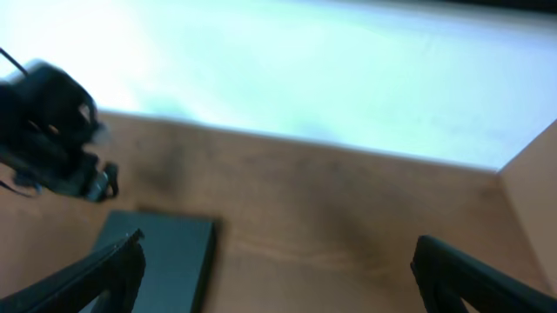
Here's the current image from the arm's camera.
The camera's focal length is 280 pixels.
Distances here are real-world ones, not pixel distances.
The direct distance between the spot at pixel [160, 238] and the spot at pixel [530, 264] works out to seventy-nine centimetres.
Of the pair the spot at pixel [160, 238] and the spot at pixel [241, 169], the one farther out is the spot at pixel [241, 169].
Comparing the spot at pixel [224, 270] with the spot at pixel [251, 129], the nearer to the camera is the spot at pixel [224, 270].
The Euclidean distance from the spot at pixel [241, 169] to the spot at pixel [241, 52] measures thirty centimetres.
